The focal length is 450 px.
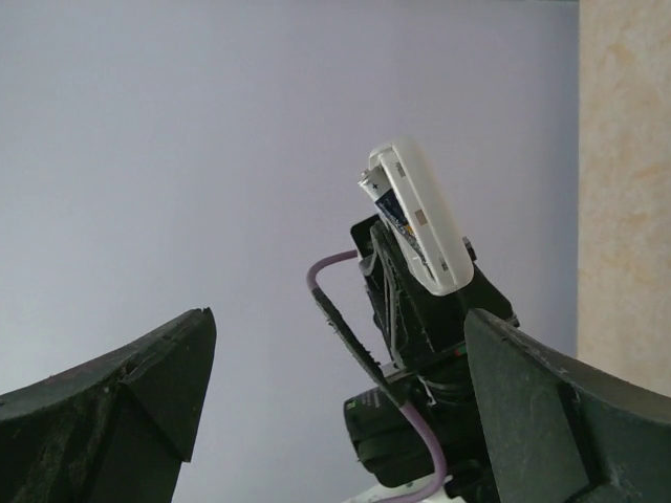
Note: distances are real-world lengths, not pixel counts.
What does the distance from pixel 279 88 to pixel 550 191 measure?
46.6 centimetres

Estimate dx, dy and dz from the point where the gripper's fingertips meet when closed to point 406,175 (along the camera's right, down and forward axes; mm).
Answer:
(21, -45, -8)

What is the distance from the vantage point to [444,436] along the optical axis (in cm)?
31.3

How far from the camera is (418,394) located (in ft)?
1.013

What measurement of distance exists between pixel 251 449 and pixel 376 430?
1.507ft

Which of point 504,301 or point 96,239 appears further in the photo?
point 96,239

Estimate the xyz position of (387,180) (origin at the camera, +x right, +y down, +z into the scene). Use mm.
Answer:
(18, -24, 153)

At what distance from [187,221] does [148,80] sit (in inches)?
9.32

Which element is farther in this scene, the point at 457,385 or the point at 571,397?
the point at 457,385

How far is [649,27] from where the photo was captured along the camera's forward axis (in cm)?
50.9

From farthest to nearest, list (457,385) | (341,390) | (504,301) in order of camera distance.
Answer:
(341,390) > (457,385) > (504,301)

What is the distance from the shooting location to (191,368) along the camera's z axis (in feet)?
0.412

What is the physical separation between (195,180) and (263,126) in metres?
0.138

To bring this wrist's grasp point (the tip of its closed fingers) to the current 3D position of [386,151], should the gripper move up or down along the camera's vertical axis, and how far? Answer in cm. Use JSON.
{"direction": "up", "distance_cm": 5.3}

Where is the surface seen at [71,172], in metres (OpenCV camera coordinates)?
(-0.417, -0.125, 0.726)

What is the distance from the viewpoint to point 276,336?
2.334 ft

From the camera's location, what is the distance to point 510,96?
0.726 metres

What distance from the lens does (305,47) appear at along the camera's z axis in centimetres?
73.2

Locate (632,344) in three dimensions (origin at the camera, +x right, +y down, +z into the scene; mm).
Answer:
(354, 111, 524)

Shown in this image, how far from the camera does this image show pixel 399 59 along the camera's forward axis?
73.1cm

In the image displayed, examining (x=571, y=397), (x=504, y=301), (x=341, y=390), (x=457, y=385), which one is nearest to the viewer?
(x=571, y=397)

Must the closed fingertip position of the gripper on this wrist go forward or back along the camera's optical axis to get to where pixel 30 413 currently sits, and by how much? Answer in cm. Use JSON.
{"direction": "back", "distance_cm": 8.2}

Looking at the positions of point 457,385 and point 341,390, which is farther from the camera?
point 341,390

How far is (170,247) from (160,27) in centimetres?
35.6

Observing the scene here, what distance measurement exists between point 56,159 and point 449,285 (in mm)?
770

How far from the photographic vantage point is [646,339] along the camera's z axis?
499 millimetres

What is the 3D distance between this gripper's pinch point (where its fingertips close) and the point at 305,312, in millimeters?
571
